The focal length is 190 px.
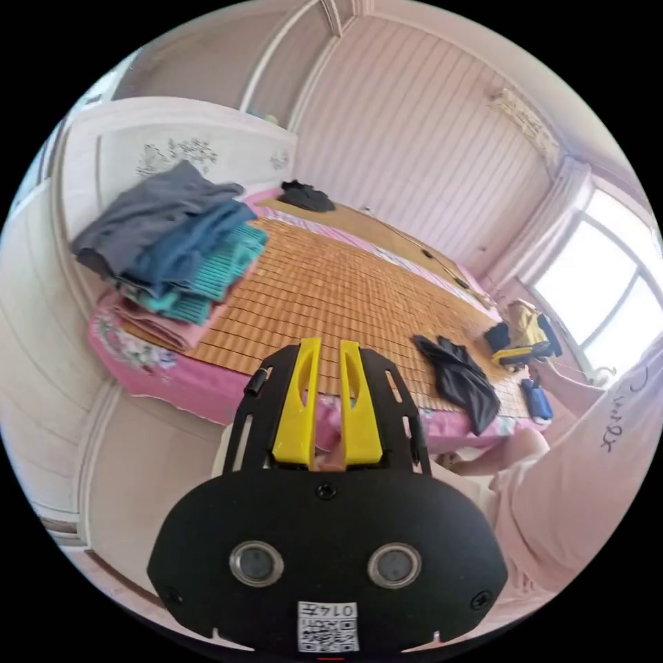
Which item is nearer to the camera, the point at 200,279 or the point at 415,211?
the point at 200,279

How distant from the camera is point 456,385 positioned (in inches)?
19.91

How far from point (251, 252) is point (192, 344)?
21.2 centimetres

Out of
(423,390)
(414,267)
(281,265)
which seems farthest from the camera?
(414,267)

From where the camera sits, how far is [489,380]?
0.653 metres

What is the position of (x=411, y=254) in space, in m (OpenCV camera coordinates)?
(0.549, -0.607, 1.278)

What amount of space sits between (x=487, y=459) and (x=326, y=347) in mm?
880

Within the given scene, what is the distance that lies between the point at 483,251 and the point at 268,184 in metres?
2.402

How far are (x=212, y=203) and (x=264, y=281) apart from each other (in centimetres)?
27.2

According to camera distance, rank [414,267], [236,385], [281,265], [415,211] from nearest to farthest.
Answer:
1. [236,385]
2. [281,265]
3. [414,267]
4. [415,211]

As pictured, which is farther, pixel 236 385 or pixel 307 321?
pixel 307 321

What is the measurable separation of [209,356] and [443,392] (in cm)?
58.1

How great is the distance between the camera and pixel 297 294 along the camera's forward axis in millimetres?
535

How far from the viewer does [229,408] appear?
35.0 centimetres

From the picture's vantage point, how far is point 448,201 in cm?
147.1

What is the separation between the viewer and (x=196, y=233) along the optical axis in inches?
9.54

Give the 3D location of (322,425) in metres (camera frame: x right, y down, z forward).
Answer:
(-0.026, 0.171, 0.358)

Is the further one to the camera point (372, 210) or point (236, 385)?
point (372, 210)

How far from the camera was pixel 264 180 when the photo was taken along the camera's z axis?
994 millimetres

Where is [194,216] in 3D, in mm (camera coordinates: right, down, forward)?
(-251, -215, 248)

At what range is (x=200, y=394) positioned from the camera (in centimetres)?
33.0

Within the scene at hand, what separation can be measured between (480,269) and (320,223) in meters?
2.216

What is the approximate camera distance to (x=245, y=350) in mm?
373
